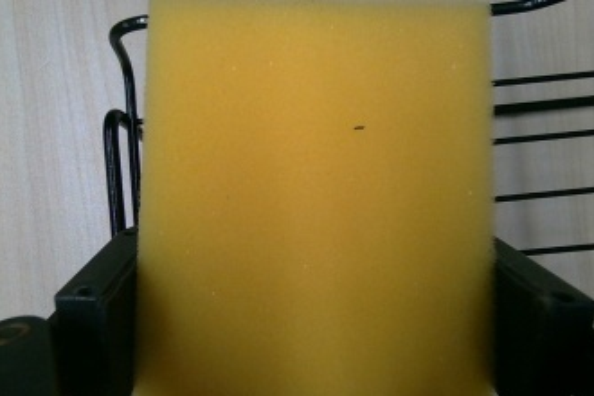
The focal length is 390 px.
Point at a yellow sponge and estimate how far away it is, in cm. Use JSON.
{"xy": [314, 216], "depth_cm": 6.3}
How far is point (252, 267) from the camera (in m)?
0.06
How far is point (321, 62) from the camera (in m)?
0.06
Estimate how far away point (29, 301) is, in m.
0.16
